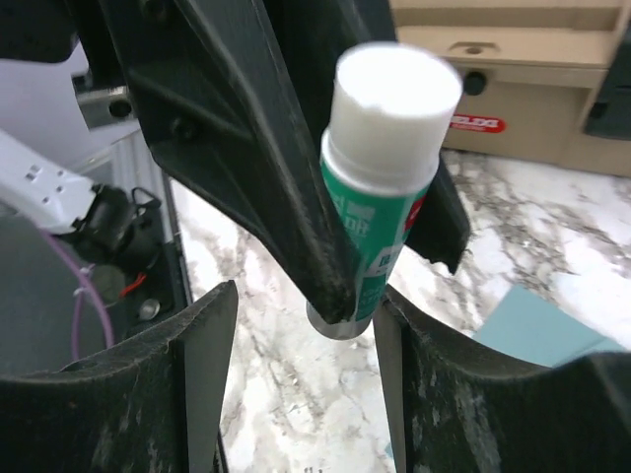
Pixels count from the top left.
What about the green-and-white glue stick, within 20 centimeters of the jaw tips?
Answer:
Yes
